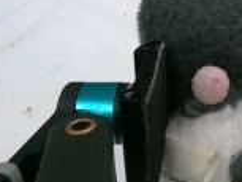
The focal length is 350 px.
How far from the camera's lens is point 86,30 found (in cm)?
43.3

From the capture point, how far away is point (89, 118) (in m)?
0.075

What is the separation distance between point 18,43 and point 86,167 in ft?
1.378

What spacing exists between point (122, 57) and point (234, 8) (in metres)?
0.314

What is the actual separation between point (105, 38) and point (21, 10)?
0.152m

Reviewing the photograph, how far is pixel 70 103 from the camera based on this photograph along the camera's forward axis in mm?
84

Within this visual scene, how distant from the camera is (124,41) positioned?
1.318ft

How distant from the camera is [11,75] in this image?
0.424 m

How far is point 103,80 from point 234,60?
12.23 inches

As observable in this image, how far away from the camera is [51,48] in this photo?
17.07 inches

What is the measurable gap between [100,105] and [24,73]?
13.94 inches

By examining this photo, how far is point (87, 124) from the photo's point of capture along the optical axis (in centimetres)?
7.4

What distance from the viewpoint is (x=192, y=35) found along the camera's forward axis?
3.07 inches

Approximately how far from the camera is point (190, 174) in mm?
78

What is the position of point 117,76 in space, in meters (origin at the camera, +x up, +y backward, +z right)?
(0.015, -0.372, -0.002)

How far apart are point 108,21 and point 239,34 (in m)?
0.368

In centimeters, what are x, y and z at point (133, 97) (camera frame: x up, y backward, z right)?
(-0.1, -7.2, 0.3)

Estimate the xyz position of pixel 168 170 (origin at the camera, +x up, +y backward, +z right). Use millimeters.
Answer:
(-19, -84, 12)
